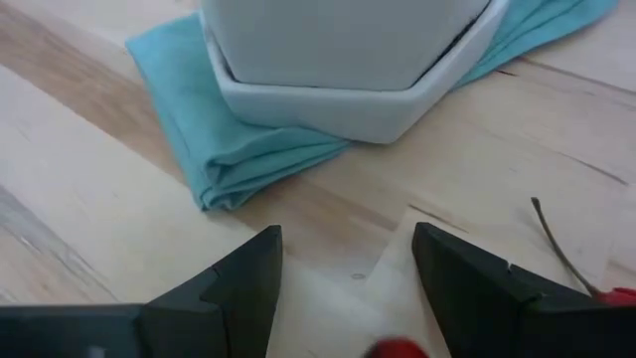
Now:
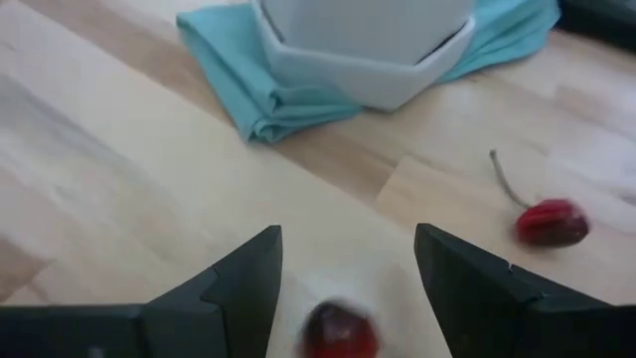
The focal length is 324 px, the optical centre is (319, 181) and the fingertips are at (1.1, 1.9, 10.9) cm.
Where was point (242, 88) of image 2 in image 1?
[187, 148]
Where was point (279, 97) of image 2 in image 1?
[223, 163]
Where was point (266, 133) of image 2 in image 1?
[221, 202]
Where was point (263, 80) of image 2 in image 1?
[203, 141]
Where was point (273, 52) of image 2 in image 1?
[225, 92]
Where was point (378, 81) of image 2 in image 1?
[361, 113]
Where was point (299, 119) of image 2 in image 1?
[260, 178]
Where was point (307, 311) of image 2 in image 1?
out of view
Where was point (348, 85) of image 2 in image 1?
[322, 122]
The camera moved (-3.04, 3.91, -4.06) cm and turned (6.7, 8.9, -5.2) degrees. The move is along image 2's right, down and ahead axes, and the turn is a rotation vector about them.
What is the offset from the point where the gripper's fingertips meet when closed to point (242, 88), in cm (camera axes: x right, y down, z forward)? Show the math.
Match in image 1: (187, 148)
Lens distortion: small
Corrected for the turn = (187, 148) rotated by (-6.7, -8.9, 5.2) degrees = (127, 170)
Shift in x = 127 - 242 = -115 px
Pixels from centre = 127 - 319 = -192 px
Depth = (focal length * move right - pixels from centre * move ahead) / shift = (324 * (-3.04) - (-192) * (-4.06)) / (-115) = (-984.96 - 779.52) / (-115) = -1764.48 / (-115) = 15.3 cm
Right of the camera = (x - centre x) * depth / focal length = (242 - 319) * 15.3 / 324 = -3.6 cm
Down from the camera = (y - centre y) * depth / focal length = (88 - 181) * 15.3 / 324 = -4.4 cm
Offset = (right, down, depth) - fingertips = (-3.6, -4.4, 15.3) - (1.1, 1.9, 10.9) = (-4.7, -6.3, 4.4) cm
Would the fingertips close on that exact spot? no
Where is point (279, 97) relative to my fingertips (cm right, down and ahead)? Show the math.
Match in image 1: (223, 163)
Lens distortion: small
Corrected for the turn = (223, 163) rotated by (-6.7, -8.9, 5.2) degrees = (166, 189)
Shift in x = 166 - 279 = -113 px
Pixels from centre = 166 - 319 = -153 px
Depth = (focal length * move right - pixels from centre * move ahead) / shift = (324 * (-3.04) - (-153) * (-4.06)) / (-113) = (-984.96 - 621.18) / (-113) = -1606.14 / (-113) = 14.2 cm
Right of the camera = (x - centre x) * depth / focal length = (279 - 319) * 14.2 / 324 = -1.8 cm
Down from the camera = (y - centre y) * depth / focal length = (97 - 181) * 14.2 / 324 = -3.7 cm
Offset = (right, down, depth) - fingertips = (-1.8, -3.7, 14.2) - (1.1, 1.9, 10.9) = (-2.9, -5.6, 3.3) cm
Would the fingertips close on that exact spot? no
